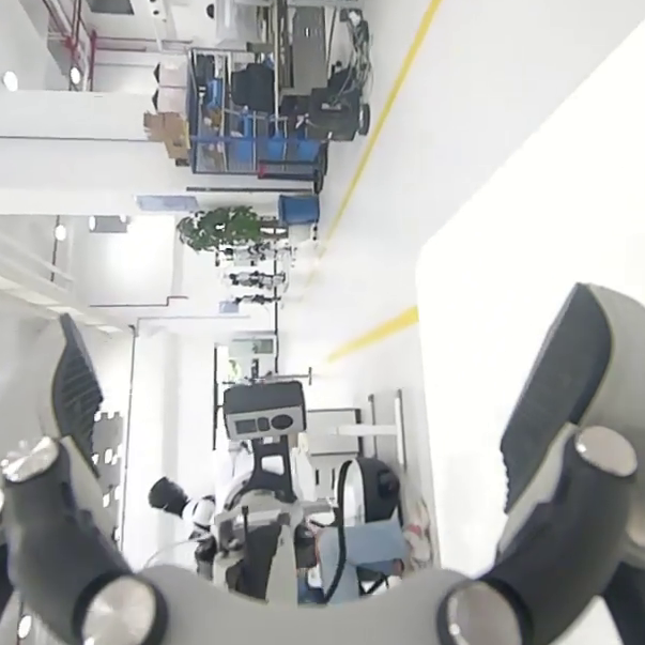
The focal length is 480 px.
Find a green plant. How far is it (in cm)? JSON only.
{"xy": [221, 225], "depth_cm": 589.7}
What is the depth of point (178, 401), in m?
7.126
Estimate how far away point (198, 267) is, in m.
7.271
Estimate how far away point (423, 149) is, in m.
2.648
